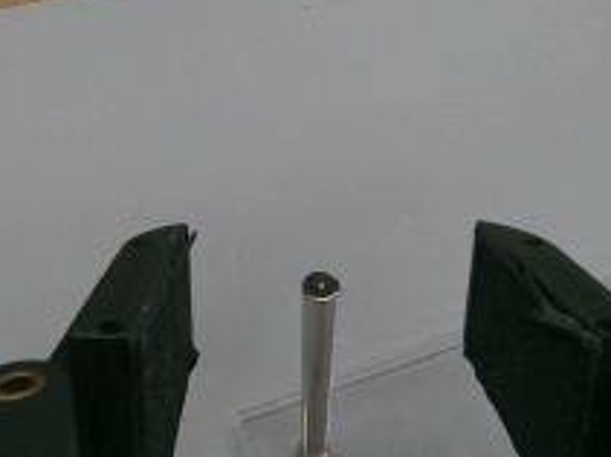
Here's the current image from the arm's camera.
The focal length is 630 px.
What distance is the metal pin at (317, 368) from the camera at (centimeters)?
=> Depth: 12.5 centimeters.
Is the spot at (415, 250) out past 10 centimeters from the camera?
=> yes
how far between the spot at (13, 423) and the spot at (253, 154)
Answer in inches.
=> 6.8 inches
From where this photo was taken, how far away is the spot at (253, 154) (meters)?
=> 0.225 meters or so.
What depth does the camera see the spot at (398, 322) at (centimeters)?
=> Looks like 17.9 centimeters.
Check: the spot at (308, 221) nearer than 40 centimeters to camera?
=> yes
